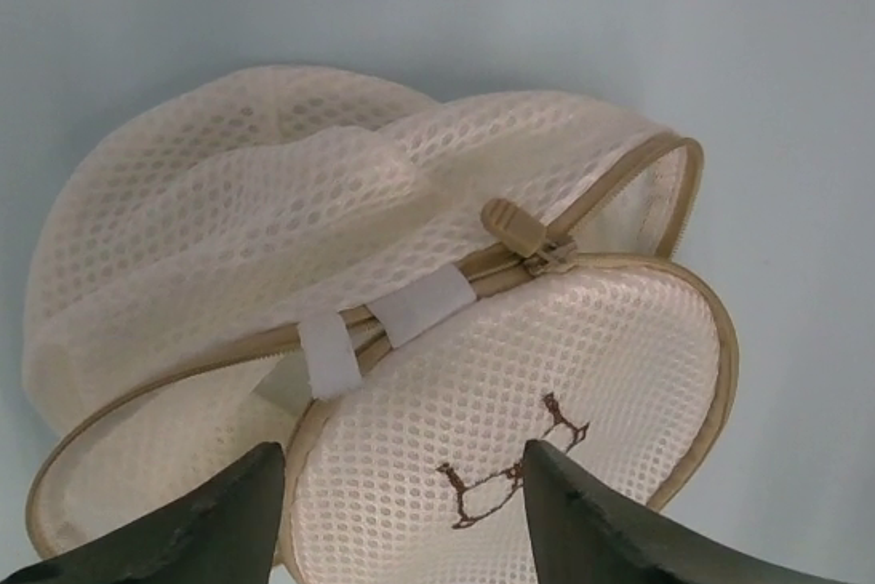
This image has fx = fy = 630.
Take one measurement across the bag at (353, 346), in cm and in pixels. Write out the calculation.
True size ≈ 21.8 cm
Edge pixels: (25, 313), (735, 385)
Size in pixels = √((735 − 25)² + (385 − 313)²) = 714 px
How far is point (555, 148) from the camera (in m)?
0.157
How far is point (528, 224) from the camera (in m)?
0.147
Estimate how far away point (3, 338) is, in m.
0.178
